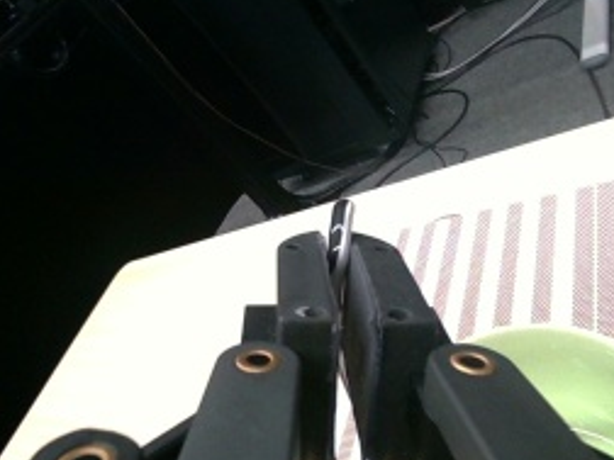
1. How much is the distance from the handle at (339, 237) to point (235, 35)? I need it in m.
Roughly 1.522 m in a straight line.
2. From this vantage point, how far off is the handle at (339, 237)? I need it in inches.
4.6 in or so.
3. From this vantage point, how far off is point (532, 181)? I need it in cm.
Looks like 39.5 cm.
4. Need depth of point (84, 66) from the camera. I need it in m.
Roughly 1.495 m from the viewpoint.
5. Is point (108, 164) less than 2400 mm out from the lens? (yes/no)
yes
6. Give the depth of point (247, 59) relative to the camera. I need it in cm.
The camera is 156.8 cm from point (247, 59).
